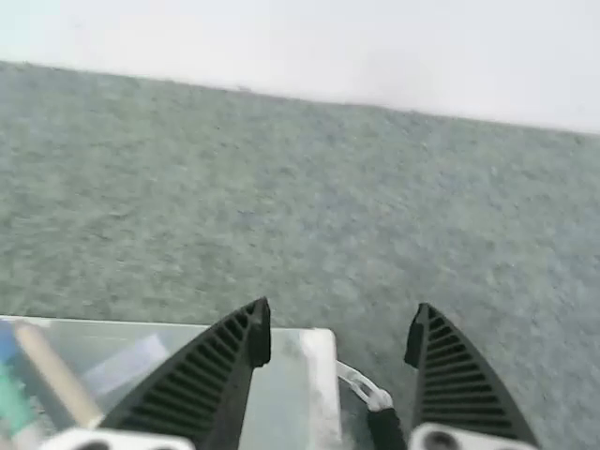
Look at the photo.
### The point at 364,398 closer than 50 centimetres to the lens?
yes

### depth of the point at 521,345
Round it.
28 centimetres

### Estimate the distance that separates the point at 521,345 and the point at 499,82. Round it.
24 centimetres

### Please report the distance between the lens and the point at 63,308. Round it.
25 centimetres

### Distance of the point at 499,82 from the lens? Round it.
39 centimetres

